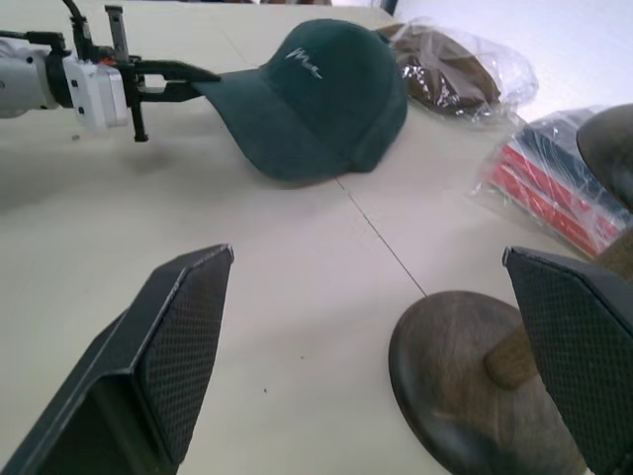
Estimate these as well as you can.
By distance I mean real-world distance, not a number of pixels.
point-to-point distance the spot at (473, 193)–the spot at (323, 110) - 8.3 in.
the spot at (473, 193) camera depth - 19.0 in.
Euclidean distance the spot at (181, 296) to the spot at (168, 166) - 14.2 in.
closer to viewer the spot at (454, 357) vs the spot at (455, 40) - The spot at (454, 357).
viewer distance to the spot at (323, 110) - 16.9 in.
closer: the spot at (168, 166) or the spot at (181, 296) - The spot at (181, 296).
